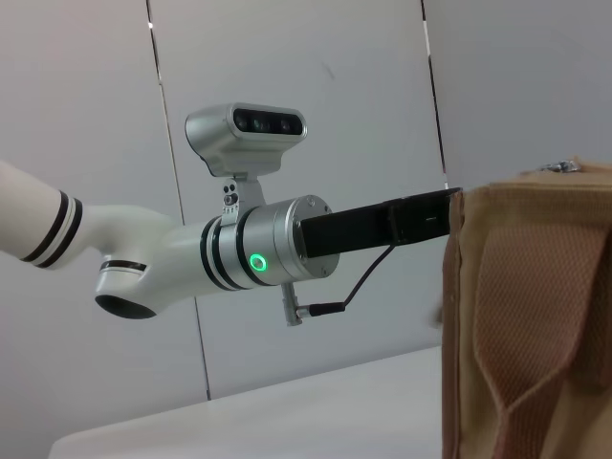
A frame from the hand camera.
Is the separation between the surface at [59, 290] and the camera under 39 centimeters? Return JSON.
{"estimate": false}
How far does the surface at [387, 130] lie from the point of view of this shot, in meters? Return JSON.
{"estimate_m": 0.867}
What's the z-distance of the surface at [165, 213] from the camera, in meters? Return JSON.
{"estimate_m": 0.764}
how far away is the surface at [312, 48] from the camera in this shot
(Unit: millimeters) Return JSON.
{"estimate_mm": 832}
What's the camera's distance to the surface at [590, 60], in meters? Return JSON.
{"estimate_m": 0.648}
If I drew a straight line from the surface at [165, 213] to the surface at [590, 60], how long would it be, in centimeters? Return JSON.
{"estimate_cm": 54.0}
